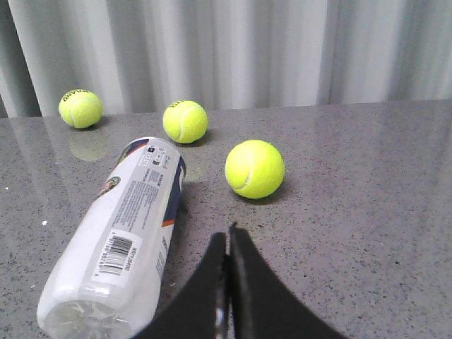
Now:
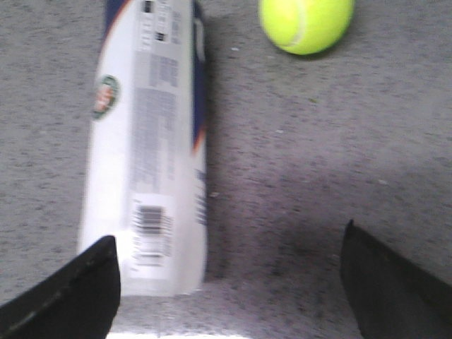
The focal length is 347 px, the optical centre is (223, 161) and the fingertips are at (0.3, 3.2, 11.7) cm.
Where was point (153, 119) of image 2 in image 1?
[138, 195]
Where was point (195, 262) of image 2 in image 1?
[147, 294]
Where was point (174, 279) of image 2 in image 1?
[127, 293]
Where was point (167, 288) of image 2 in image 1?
[119, 296]
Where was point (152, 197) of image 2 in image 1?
[126, 233]
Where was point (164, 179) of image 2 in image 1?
[137, 226]
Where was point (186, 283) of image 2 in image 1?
[136, 306]
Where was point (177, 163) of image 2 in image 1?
[149, 221]
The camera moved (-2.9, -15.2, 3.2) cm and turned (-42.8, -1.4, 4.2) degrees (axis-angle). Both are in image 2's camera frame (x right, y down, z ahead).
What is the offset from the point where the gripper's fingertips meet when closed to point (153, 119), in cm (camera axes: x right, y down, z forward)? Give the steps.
Same point in image 1: (138, 195)
Lens distortion: small
With the camera's turn undone = (138, 195) rotated by (42.8, 1.4, -4.2) degrees = (120, -93)
Disparity in y = -93 − 119 = -212 px
Pixels from centre = -93 − 161 = -254 px
Depth = (focal length × move down − pixels from centre × move ahead) ÷ disparity = (347 × (-15.2) − (-254) × 3.2) ÷ (-212) = (-5274.4 − (-812.8)) ÷ (-212) = -4461.6 ÷ (-212) = 21.0 cm
Right of the camera = (x − centre x) × depth ÷ focal length = (153 − 223) × 21.0 ÷ 347 = -4.2 cm
Down from the camera = (y − centre y) × depth ÷ focal length = (119 − 161) × 21.0 ÷ 347 = -2.5 cm
Offset = (right, down, depth) − fingertips = (-4.2, -2.5, 21.0) − (0.3, 3.2, 11.7) = (-4.5, -5.7, 9.3) cm
Between the fingers? no
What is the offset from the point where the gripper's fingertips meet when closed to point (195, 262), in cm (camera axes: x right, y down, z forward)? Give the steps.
Same point in image 1: (147, 294)
Lens distortion: small
With the camera's turn undone = (147, 294) rotated by (42.8, 1.4, -4.2) degrees = (156, 27)
Disparity in y = 27 − 262 = -235 px
Pixels from centre = 27 − 161 = -134 px
Depth = (focal length × move down − pixels from centre × move ahead) ÷ disparity = (347 × (-15.2) − (-134) × 3.2) ÷ (-235) = (-5274.4 − (-428.8)) ÷ (-235) = -4845.6 ÷ (-235) = 20.6 cm
Right of the camera = (x − centre x) × depth ÷ focal length = (195 − 223) × 20.6 ÷ 347 = -1.7 cm
Down from the camera = (y − centre y) × depth ÷ focal length = (262 − 161) × 20.6 ÷ 347 = 6.0 cm
Offset = (right, down, depth) − fingertips = (-1.7, 6.0, 20.6) − (0.3, 3.2, 11.7) = (-2.0, 2.8, 8.9) cm
Between the fingers? no
